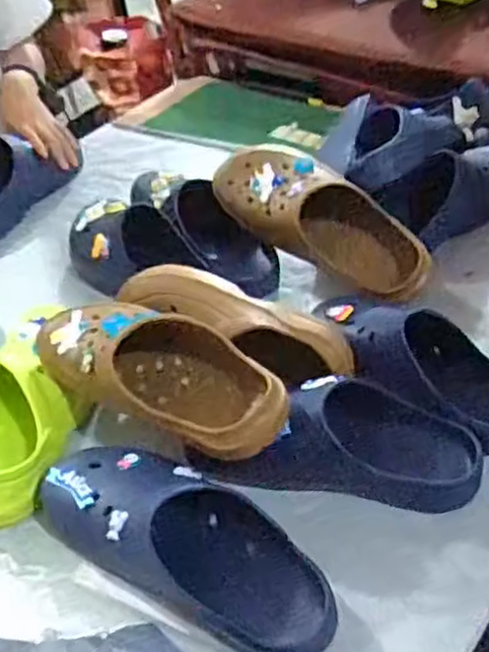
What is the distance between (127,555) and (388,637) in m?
0.231

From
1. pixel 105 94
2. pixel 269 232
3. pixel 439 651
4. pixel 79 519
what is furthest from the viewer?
pixel 105 94

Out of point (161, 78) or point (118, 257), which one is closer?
point (118, 257)

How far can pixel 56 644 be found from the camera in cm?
49.1

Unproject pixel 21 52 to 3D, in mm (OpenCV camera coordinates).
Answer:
(-349, -420, 1232)

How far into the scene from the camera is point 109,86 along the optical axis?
5.245 feet

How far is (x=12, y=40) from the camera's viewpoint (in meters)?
1.220

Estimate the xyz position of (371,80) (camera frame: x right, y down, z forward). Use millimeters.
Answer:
(210, -389, 1214)

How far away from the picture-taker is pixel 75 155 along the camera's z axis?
44.72 inches

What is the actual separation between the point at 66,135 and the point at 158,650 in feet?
2.810

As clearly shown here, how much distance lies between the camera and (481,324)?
0.806 metres

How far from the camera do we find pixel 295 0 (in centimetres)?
130.4

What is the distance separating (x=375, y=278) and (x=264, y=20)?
644mm

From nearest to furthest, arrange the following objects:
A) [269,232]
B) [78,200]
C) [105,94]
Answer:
[269,232] → [78,200] → [105,94]

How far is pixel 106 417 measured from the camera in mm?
764

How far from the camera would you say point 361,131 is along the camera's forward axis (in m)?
0.963

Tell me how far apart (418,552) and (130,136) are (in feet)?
2.820

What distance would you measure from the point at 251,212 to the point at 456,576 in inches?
18.64

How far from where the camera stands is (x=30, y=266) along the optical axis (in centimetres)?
101.0

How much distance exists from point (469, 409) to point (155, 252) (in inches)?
16.60

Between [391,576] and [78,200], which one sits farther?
[78,200]

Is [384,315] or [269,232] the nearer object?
[384,315]

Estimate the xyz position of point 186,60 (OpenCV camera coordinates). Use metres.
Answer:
(-0.096, -0.450, 1.332)
